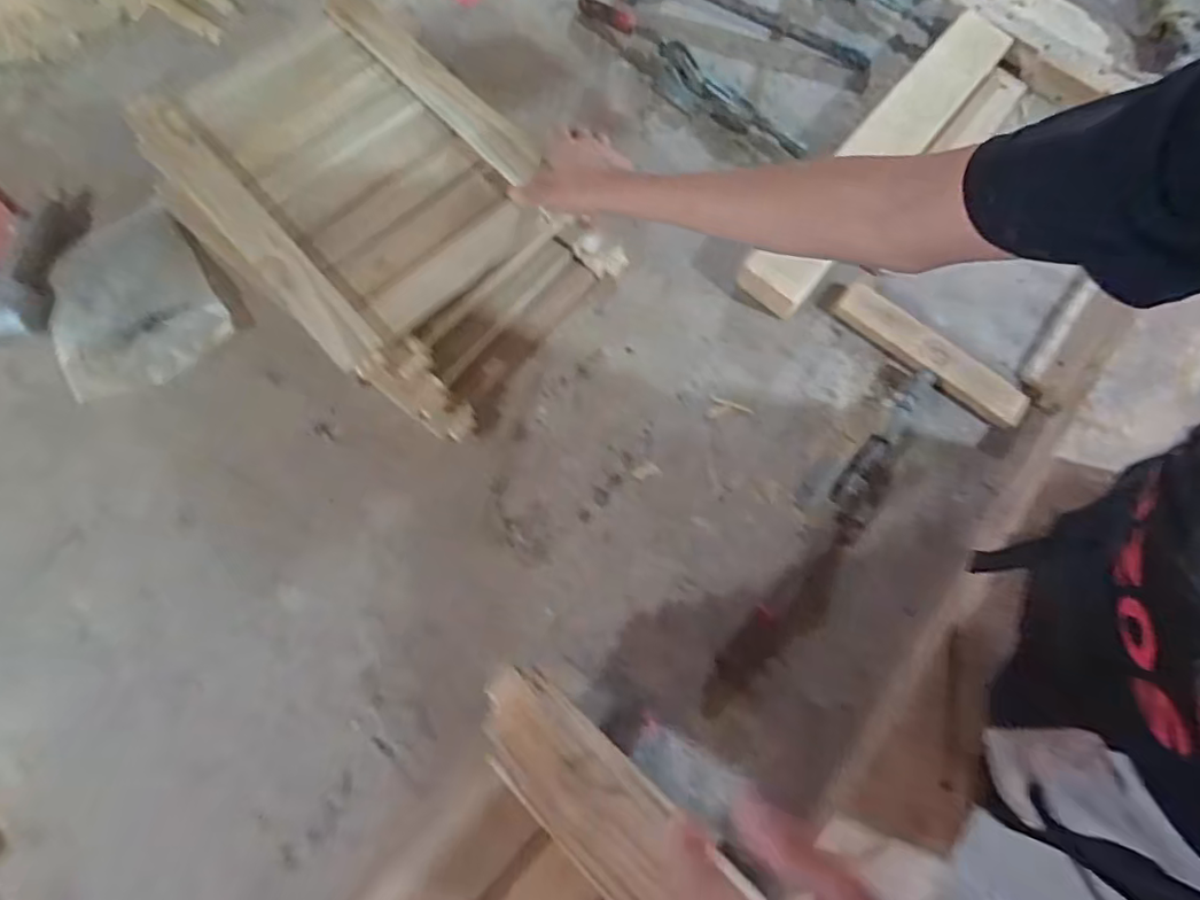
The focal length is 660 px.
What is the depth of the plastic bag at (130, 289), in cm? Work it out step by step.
Opposite edges: (55, 358), (210, 274)
True size ≈ 19.9 cm
Apparent size = √((210 - 55)² + (358 - 274)²) = 176 px
Distance from the camera = focal length × true size / apparent size = 660 × 19.9 / 176 = 74.6 cm
